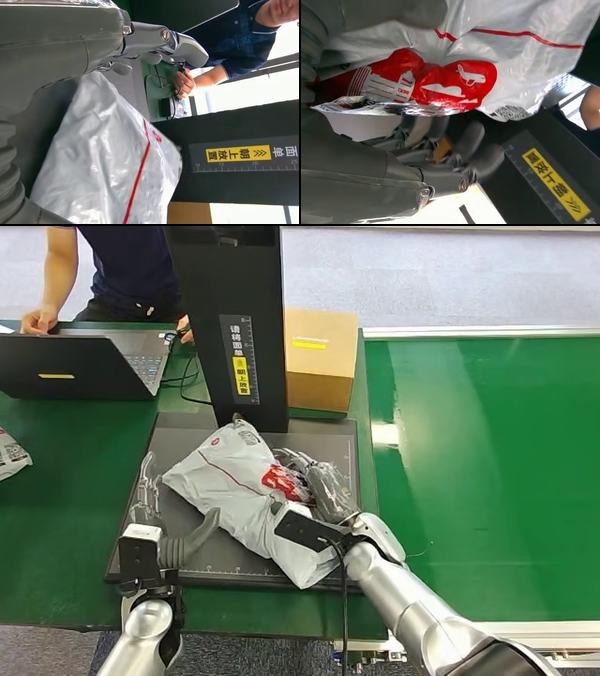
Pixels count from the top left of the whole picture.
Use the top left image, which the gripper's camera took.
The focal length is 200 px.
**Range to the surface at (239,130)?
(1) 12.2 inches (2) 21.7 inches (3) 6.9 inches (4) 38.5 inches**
1

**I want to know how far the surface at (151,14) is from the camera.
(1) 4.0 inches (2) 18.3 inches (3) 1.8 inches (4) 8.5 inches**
2

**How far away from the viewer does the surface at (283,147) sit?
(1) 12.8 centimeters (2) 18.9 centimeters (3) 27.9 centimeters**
3

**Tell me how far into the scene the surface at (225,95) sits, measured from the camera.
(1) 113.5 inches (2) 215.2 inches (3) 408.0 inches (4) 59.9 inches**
1

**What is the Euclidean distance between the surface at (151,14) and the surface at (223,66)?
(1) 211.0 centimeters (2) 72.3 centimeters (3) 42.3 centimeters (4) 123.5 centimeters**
2

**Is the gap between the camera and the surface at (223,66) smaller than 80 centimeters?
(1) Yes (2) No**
2

